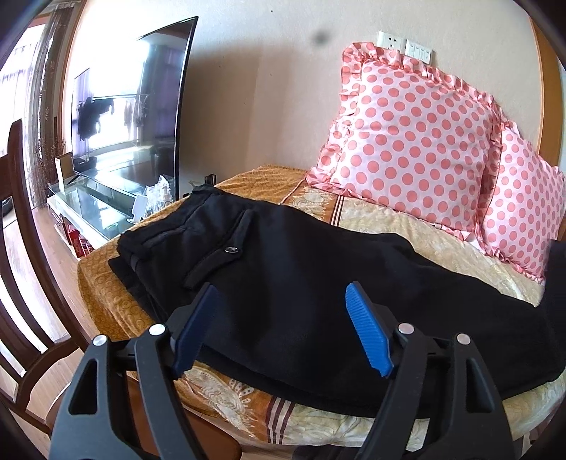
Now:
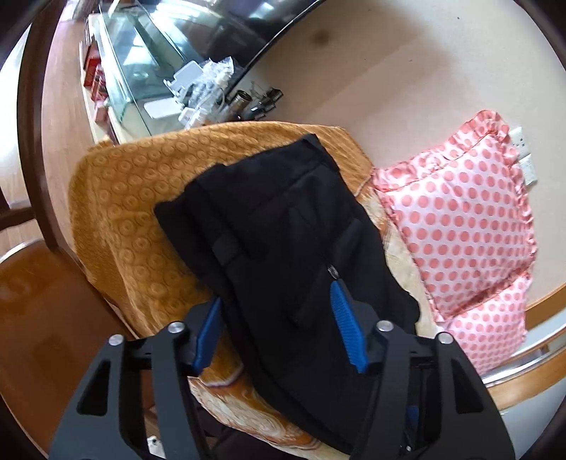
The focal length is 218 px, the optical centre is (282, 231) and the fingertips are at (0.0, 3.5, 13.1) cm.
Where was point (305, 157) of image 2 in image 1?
[196, 200]
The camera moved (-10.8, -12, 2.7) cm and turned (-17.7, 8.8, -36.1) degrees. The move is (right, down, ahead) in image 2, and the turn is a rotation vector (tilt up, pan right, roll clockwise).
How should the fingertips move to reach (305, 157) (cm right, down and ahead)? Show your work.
Same point in image 1: (196, 200)
Lens distortion: small
Without the rotation = (196, 200) rotated by (17.7, -8.8, 36.1) degrees = (208, 56)
Disparity in y = 56 − 157 = -101 px
Pixels from centre = 56 − 231 = -175 px
Depth = (focal length × move down − pixels from centre × move ahead) / disparity = (218 × (-12) − (-175) × 2.7) / (-101) = (-2616 − (-472.5)) / (-101) = -2143.5 / (-101) = 21.2 cm
Right of the camera ≈ 2.3 cm
Down from the camera ≈ -7.6 cm
From the fingertips = (right, down, depth) − fingertips = (2.3, -7.6, 21.2) − (0.0, 3.5, 13.1) = (2.3, -11.1, 8.1) cm
Between the fingers? no
